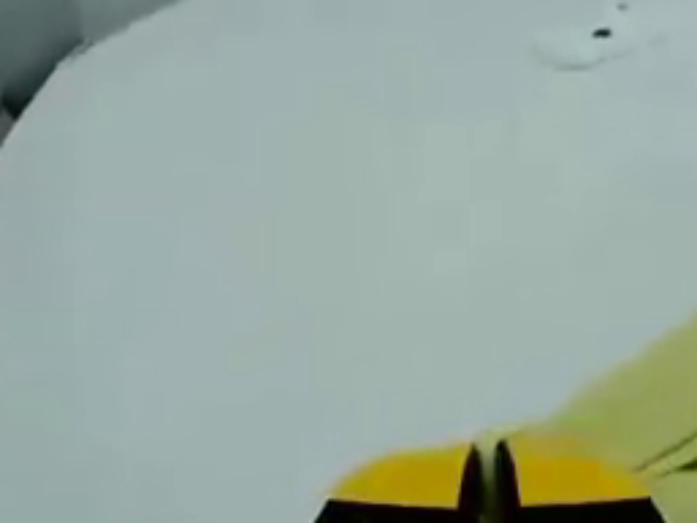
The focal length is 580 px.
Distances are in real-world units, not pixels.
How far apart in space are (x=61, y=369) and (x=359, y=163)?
15.4 cm

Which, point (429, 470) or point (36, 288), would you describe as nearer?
point (429, 470)

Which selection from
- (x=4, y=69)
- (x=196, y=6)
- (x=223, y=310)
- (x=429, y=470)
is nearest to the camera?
(x=429, y=470)

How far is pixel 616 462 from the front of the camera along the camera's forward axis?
10.4 centimetres

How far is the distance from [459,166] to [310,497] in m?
0.131

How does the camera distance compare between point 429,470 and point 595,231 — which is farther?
point 595,231

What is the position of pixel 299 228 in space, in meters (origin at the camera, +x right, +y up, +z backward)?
(-0.019, 0.012, -0.221)

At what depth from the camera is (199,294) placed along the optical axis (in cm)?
21.5

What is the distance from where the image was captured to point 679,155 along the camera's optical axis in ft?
0.556

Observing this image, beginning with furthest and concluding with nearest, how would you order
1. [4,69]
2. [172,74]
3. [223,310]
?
[4,69] → [172,74] → [223,310]

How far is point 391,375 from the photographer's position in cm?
15.6

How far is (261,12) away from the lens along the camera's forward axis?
49.1 cm

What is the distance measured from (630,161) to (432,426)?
113 mm

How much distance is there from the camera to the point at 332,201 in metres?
0.225

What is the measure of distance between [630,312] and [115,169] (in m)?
0.308

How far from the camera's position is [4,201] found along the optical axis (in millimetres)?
399

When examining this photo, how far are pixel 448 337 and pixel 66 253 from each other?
0.734 ft

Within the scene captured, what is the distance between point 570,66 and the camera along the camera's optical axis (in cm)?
23.4

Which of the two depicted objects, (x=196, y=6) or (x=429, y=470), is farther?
(x=196, y=6)

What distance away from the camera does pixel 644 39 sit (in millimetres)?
230

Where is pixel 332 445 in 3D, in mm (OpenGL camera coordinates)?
(-6, -48, -147)

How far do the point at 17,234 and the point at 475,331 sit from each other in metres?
0.318

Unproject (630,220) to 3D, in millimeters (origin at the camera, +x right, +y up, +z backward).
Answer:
(85, 11, -160)
